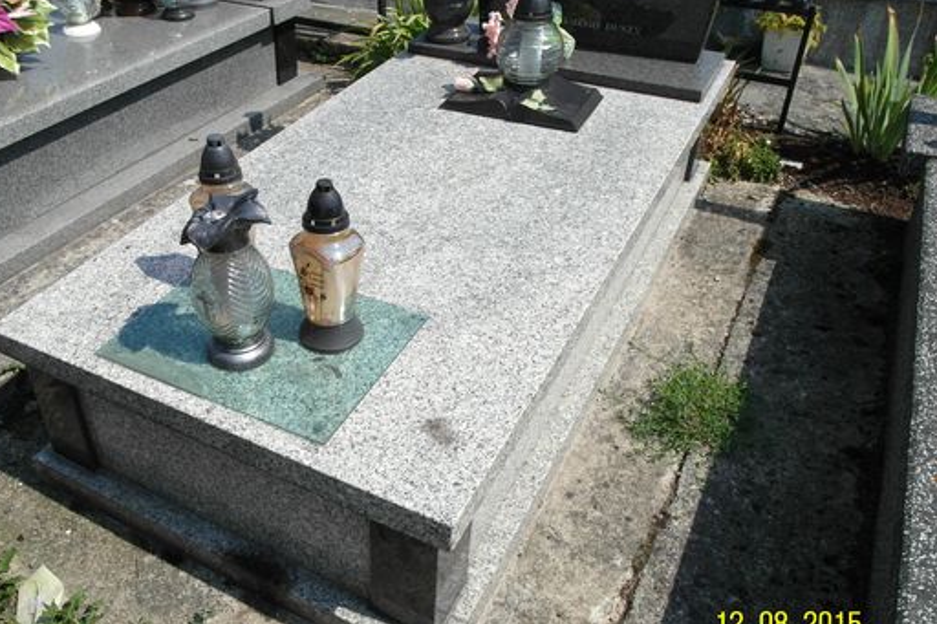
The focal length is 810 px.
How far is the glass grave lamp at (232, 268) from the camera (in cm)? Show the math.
Endpoints: (216, 195), (251, 369)
Real size ≈ 30.5 cm
Apparent size = √((251 − 216)² + (369 − 195)²) = 177 px
Distance from the camera = focal length × real size / apparent size = 810 × 30.5 / 177 = 139.6 cm
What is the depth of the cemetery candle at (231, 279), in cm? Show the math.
Endpoints: (217, 195), (252, 367)
Real size ≈ 30.3 cm
Apparent size = √((252 − 217)² + (367 − 195)²) = 176 px
Distance from the camera = focal length × real size / apparent size = 810 × 30.3 / 176 = 139.4 cm
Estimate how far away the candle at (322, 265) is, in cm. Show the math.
Endpoints: (326, 178), (326, 353)
Real size ≈ 31.0 cm
Apparent size = 353 − 178 = 175 px
Distance from the camera = focal length × real size / apparent size = 810 × 31.0 / 175 = 143.5 cm
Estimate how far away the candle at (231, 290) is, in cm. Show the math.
Endpoints: (217, 195), (252, 367)
Real size ≈ 30.3 cm
Apparent size = √((252 − 217)² + (367 − 195)²) = 176 px
Distance from the camera = focal length × real size / apparent size = 810 × 30.3 / 176 = 139.4 cm
